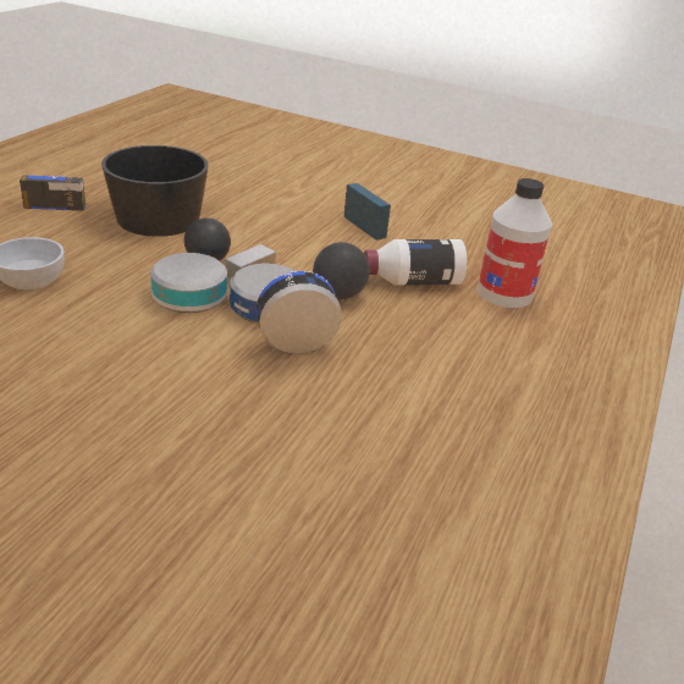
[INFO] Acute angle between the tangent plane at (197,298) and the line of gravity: 0°
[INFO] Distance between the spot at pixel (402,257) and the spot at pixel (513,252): 12.9 cm
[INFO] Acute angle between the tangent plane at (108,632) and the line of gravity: 90°
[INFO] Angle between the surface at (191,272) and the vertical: 90°
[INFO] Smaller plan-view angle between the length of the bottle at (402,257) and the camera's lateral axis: 10°
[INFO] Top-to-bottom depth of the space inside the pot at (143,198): 7.3 cm
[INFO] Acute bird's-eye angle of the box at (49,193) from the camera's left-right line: 6°
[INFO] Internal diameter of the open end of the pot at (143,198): 12.6 cm
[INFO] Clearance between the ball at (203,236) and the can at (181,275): 1.4 cm
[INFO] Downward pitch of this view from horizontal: 34°
